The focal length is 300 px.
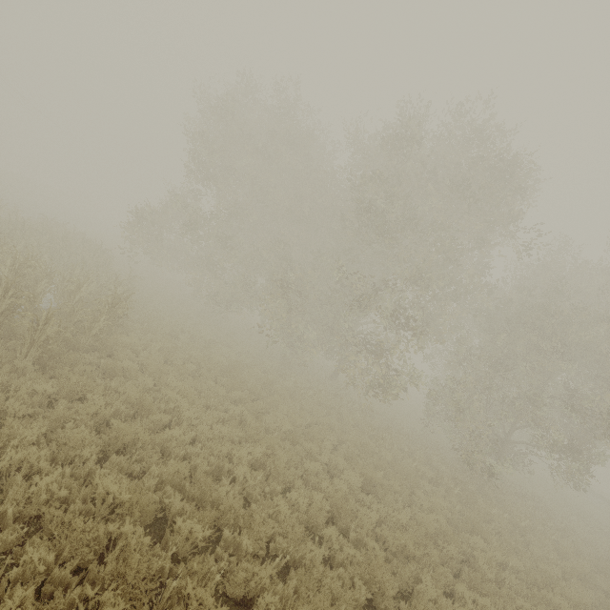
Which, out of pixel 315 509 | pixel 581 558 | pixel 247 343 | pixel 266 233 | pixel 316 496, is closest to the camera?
pixel 315 509

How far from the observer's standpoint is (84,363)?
867 cm

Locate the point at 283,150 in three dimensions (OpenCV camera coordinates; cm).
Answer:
(-141, -1018, 2005)

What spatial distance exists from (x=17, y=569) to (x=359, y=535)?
6.33 meters

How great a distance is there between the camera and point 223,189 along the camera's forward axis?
20.9 metres

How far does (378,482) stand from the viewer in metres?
10.6

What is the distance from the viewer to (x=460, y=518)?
11.0 m

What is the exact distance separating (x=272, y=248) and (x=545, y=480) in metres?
28.2

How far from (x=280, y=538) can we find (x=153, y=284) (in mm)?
21264

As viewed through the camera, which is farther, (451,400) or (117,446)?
(451,400)

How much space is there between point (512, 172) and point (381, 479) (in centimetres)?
1420

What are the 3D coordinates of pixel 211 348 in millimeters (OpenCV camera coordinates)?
(-4555, 2104, 14797)

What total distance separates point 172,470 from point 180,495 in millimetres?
672

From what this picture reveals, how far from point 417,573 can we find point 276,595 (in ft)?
14.8

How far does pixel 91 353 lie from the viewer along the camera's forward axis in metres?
9.34

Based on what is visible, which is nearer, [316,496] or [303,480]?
[316,496]

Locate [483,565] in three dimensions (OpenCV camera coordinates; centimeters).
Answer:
(479, 699, 818)

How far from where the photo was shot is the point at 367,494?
983 cm

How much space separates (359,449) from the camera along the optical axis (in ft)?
39.4

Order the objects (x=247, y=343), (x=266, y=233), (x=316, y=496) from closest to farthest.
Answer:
(x=316, y=496) → (x=247, y=343) → (x=266, y=233)

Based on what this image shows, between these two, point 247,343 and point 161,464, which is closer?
point 161,464

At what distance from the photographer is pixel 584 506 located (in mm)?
22641

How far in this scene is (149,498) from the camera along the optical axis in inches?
211
